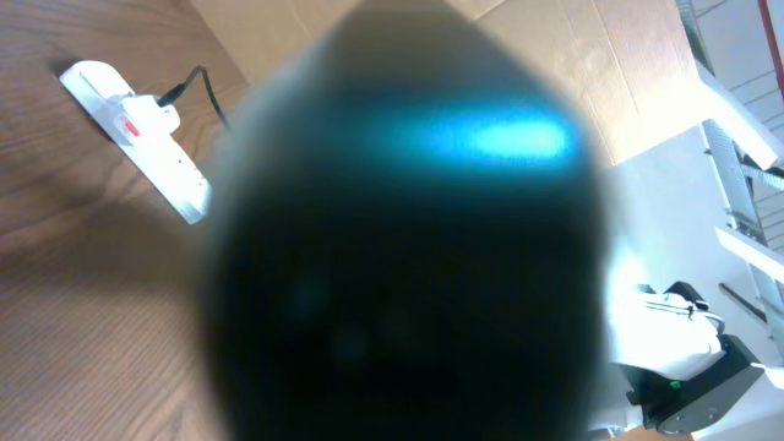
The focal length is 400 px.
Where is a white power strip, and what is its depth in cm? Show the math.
Position in the image: (137, 123)
Edge pixels: (125, 152), (173, 108)
Span in the image = sqrt((173 - 125)**2 + (152 - 108)**2) = 65 px
Actual span ~ 7.3 cm
Distance from the camera = focal length * actual span / span in the image = 400 * 7.3 / 65 = 44.9 cm
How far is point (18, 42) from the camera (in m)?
0.401
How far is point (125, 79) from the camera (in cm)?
51.5
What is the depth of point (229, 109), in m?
0.722
